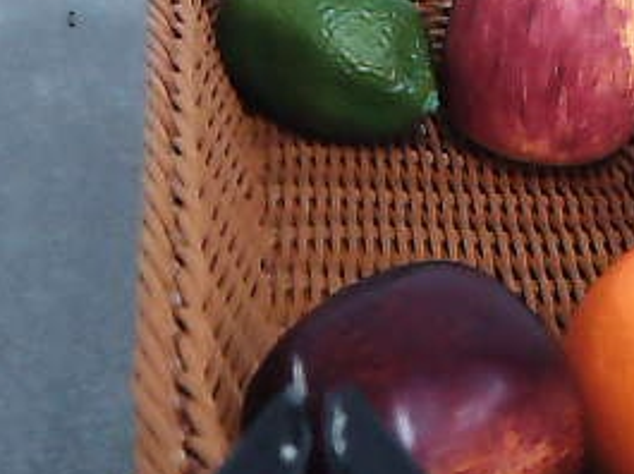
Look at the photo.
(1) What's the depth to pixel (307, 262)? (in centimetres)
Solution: 32.0 centimetres
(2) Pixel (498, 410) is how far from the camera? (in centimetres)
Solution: 20.4 centimetres
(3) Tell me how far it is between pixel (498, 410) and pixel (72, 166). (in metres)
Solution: 0.207 metres
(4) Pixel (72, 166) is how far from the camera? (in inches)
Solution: 14.4 inches
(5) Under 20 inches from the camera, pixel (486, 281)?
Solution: yep
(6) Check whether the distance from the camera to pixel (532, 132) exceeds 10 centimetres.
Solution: yep
